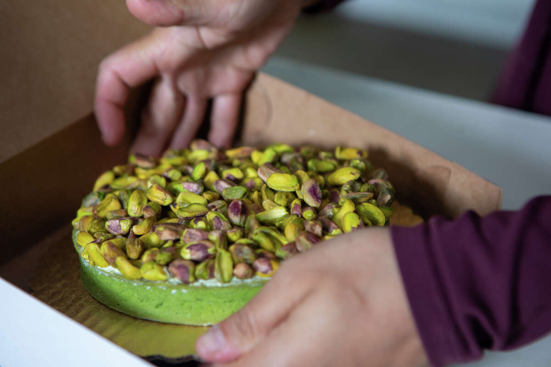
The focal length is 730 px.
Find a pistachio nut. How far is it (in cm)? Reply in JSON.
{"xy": [350, 153], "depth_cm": 45.6}
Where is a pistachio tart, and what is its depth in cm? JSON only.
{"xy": [216, 223], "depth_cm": 37.3}
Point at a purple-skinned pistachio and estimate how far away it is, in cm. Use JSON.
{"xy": [198, 251], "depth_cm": 35.8}
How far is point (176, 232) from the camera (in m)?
0.371
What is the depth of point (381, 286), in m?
0.314
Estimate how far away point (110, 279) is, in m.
0.374
